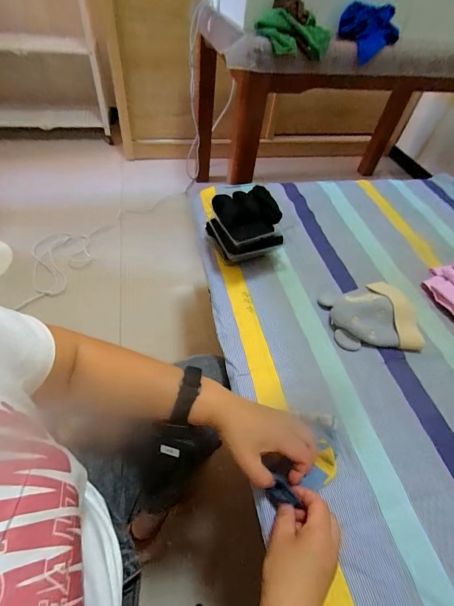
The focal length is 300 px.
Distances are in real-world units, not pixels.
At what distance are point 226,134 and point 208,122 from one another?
303 millimetres

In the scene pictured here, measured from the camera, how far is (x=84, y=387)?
35.5cm

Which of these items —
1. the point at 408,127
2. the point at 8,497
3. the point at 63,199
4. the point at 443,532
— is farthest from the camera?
the point at 408,127

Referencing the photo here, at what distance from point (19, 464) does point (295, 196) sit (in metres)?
0.779

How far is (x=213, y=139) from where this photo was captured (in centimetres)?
182.0

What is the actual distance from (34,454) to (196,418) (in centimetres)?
19.3

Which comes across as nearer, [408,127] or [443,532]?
[443,532]

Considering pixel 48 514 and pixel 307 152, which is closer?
pixel 48 514

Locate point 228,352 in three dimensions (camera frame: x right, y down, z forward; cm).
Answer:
(0.2, 8.2, 50.5)

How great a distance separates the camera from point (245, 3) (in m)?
0.873

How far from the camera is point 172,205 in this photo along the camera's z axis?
5.107 feet

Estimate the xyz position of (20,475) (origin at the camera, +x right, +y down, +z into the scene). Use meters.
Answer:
(-0.133, 0.110, 0.195)

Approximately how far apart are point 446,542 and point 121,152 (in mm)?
2147

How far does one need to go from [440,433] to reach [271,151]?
6.272ft

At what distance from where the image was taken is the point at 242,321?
542mm

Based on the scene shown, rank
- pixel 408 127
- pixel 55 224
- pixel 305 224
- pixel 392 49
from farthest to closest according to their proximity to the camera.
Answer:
pixel 408 127 → pixel 55 224 → pixel 392 49 → pixel 305 224

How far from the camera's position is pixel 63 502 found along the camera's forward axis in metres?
0.219

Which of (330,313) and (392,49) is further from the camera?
(392,49)

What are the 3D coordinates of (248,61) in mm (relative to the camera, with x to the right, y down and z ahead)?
(51, -576, 682)

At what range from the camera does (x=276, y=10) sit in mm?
674

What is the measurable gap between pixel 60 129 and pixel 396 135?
2.094 meters

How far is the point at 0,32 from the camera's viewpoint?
144.2cm

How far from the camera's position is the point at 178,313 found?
1.525 m
